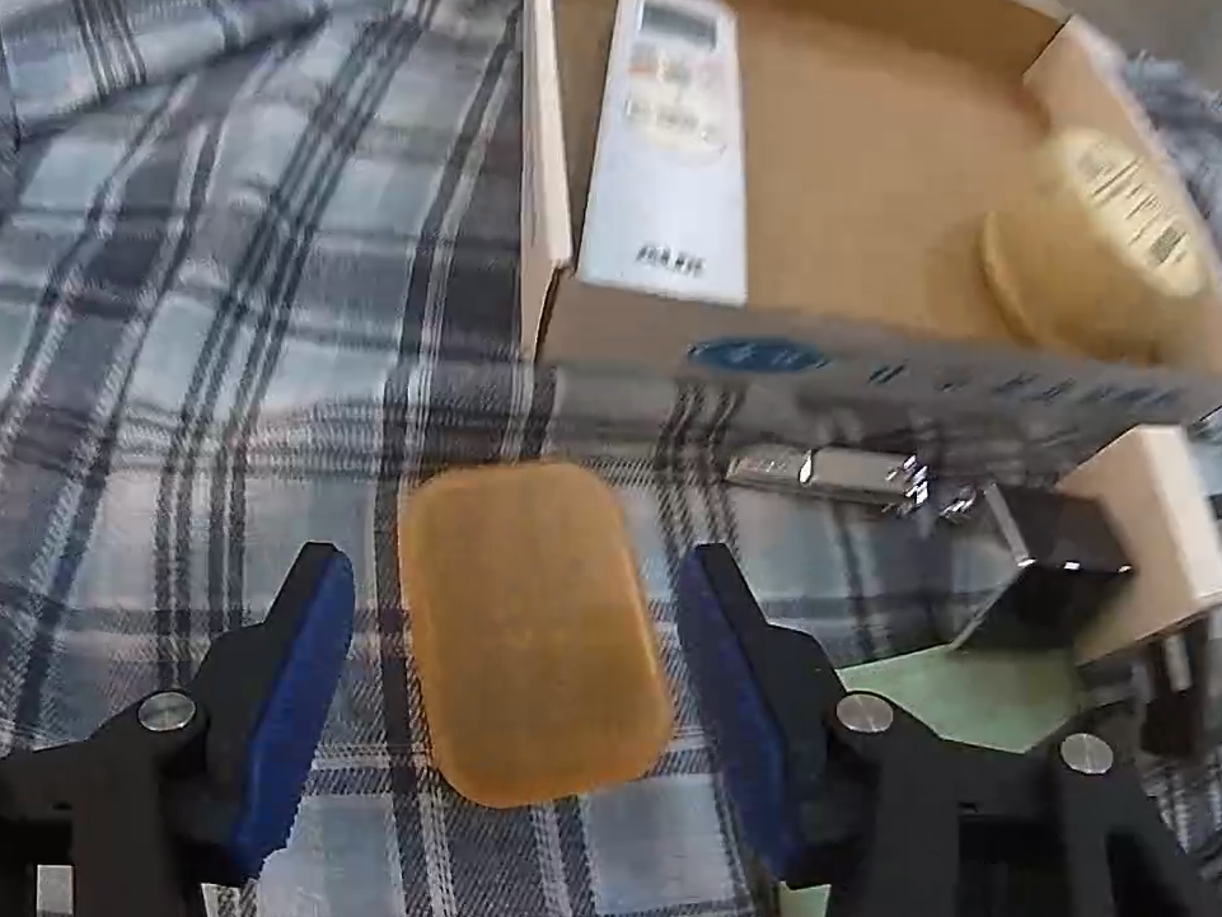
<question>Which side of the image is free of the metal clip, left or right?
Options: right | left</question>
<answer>left</answer>
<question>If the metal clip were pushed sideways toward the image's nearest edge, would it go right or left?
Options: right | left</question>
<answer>right</answer>
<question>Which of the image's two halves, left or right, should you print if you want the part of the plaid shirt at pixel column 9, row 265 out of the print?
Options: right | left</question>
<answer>right</answer>
